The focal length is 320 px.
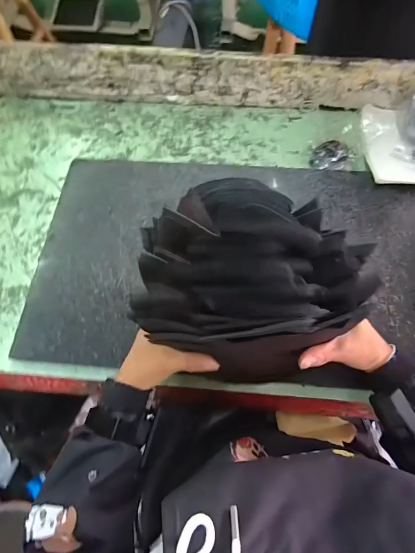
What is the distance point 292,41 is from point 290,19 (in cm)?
12.6

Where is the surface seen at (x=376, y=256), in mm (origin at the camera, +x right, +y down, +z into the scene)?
(249, -30, 459)

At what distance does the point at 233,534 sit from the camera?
0.215 m

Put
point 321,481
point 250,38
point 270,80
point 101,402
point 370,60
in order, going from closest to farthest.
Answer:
1. point 321,481
2. point 101,402
3. point 370,60
4. point 270,80
5. point 250,38

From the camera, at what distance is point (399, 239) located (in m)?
0.467

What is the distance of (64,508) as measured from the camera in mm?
308

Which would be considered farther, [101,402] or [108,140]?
[108,140]

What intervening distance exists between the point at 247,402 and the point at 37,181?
1.703 feet

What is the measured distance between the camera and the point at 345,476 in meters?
0.249

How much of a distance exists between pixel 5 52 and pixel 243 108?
44.0cm

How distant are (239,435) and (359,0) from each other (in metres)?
0.745

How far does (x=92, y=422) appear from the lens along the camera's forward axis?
351 mm

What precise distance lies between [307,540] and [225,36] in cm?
221.8

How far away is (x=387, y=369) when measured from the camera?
1.123 feet

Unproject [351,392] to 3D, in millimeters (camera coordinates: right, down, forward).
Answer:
(185, 148, 407)

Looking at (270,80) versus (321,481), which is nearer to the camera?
(321,481)

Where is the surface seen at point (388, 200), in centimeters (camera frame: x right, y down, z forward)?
(28.5, -12.1, 49.1)

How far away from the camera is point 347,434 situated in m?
0.468

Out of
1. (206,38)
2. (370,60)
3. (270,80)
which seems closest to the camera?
(370,60)

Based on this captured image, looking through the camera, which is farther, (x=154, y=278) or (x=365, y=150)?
(x=365, y=150)

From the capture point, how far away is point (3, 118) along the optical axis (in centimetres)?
65.6

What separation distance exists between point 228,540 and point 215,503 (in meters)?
0.027

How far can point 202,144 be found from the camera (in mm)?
601
